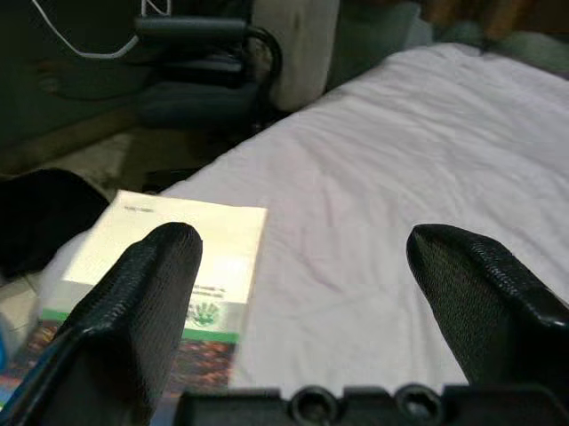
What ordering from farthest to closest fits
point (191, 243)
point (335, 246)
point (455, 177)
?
point (455, 177)
point (335, 246)
point (191, 243)

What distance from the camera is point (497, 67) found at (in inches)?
31.91

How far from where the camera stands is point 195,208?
1.536 feet

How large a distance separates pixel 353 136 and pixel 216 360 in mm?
423

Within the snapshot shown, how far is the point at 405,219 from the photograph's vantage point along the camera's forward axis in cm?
46.5

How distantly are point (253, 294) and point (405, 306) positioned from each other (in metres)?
0.158

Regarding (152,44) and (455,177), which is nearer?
(455,177)

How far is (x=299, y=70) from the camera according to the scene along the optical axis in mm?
667

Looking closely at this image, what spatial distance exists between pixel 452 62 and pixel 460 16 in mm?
126

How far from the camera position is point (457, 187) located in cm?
52.0

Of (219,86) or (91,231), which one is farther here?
(219,86)

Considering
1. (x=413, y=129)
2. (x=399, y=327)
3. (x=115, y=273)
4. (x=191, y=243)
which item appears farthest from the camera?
(x=413, y=129)

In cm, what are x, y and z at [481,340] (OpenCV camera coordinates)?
(3.9, 2.6, 7.1)

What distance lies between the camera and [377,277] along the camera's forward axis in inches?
15.70

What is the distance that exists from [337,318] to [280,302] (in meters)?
0.059

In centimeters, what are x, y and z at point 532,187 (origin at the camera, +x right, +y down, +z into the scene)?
(36.5, -3.2, 53.2)

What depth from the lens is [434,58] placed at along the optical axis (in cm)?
84.6

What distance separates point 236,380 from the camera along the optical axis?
12.36 inches

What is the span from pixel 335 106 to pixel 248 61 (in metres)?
0.362

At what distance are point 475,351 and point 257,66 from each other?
922mm

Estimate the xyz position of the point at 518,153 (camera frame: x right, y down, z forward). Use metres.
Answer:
(0.383, -0.091, 0.592)

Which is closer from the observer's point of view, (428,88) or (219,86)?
(428,88)

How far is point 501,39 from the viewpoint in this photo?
0.805 meters
